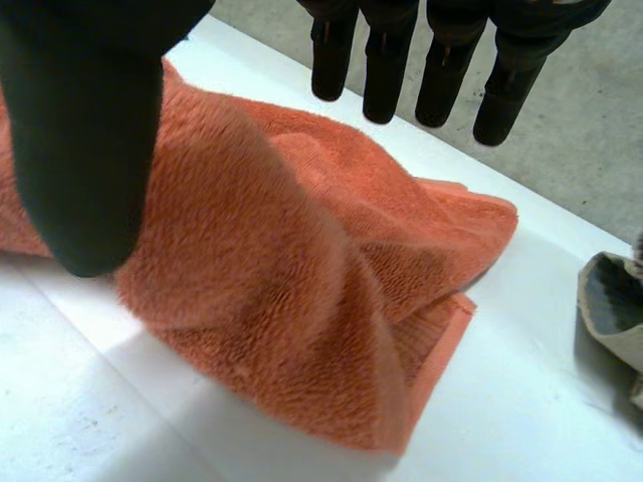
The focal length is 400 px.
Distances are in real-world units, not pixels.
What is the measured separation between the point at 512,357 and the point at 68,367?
20.1cm

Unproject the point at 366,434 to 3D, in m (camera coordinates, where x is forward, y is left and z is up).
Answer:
(0.132, -0.016, -0.066)

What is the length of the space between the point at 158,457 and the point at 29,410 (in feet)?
0.127

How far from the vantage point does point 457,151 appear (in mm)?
568

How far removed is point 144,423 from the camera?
0.120 metres

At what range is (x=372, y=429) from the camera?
132 mm

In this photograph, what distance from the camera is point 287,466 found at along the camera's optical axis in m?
0.125

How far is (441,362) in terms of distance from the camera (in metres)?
0.183

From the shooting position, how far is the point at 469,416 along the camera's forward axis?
6.60 inches

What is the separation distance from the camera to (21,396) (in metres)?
0.114

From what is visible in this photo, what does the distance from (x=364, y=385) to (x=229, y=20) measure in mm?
746

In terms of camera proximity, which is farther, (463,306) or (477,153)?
(477,153)

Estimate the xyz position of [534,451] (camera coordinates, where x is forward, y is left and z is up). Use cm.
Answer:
(16.5, -9.1, -9.0)

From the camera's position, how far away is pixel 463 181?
47.4 cm

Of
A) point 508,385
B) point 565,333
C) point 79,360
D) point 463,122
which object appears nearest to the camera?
point 79,360

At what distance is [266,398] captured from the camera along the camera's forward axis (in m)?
0.131

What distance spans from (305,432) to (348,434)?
1.4 centimetres

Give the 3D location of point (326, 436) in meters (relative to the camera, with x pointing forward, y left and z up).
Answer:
(0.133, -0.003, -0.067)

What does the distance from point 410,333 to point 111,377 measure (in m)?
0.128

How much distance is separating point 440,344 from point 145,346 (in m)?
0.132

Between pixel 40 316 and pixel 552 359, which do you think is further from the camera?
pixel 552 359

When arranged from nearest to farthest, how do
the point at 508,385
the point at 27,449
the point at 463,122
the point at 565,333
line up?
the point at 27,449 → the point at 508,385 → the point at 565,333 → the point at 463,122

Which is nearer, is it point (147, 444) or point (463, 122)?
point (147, 444)
